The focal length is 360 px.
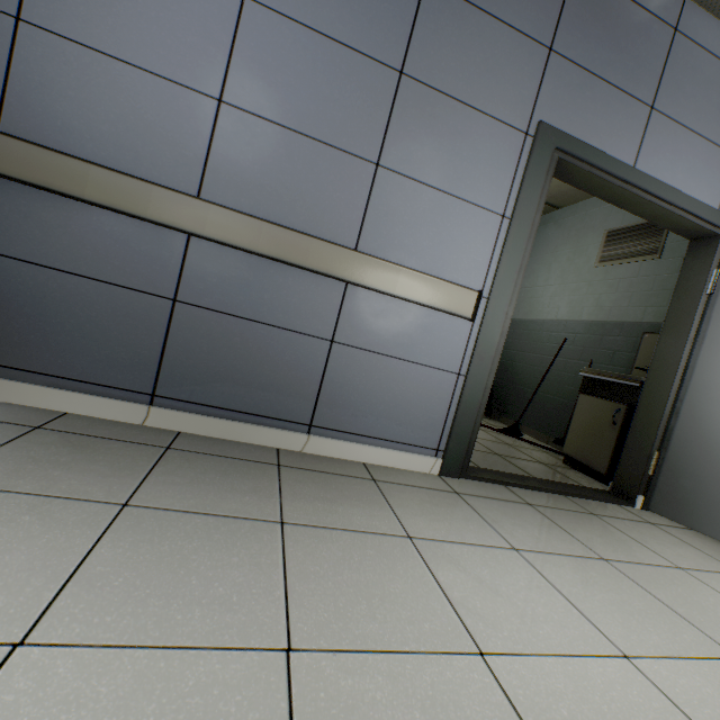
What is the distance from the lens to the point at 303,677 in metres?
0.74

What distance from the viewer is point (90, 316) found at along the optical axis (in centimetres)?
171

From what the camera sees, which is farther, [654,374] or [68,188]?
[654,374]

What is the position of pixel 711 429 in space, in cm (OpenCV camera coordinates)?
(236, 46, 241)

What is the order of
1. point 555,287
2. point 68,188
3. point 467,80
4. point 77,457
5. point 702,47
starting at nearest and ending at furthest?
point 77,457 < point 68,188 < point 467,80 < point 702,47 < point 555,287

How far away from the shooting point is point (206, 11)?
1.66m

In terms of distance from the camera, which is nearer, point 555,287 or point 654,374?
point 654,374

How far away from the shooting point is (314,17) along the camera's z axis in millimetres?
1773

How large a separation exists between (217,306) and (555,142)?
2163mm

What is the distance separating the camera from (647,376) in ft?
9.25

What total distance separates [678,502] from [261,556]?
2.88 m

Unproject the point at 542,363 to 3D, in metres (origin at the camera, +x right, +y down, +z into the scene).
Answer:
(2.51, 0.05, 4.94)

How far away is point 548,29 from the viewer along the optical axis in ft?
6.80

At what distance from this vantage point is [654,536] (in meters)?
2.17

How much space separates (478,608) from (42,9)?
9.33ft

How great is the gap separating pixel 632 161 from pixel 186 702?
10.7 feet

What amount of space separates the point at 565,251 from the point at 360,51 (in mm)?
4292

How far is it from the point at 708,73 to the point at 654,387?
2133 millimetres

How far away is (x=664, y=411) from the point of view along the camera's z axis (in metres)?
2.65

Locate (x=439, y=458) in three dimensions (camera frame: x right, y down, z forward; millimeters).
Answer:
(494, 614, 2244)

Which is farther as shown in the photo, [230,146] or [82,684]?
[230,146]

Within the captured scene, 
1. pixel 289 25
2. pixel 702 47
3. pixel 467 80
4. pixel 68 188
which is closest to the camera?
pixel 68 188

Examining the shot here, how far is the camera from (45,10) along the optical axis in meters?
1.52
